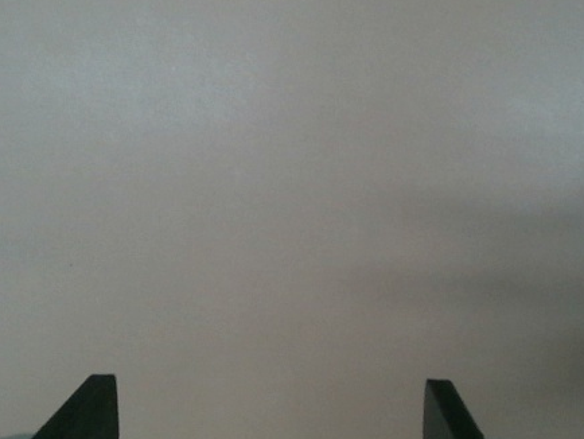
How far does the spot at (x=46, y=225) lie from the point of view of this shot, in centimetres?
60.5 centimetres.

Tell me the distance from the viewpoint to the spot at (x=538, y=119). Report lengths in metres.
0.564 metres.

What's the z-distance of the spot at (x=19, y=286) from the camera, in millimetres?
616 millimetres.

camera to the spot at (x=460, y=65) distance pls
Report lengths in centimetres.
56.0 centimetres.

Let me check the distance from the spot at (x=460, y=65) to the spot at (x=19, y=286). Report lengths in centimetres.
56.3 centimetres.

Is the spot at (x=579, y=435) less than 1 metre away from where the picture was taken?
Yes.

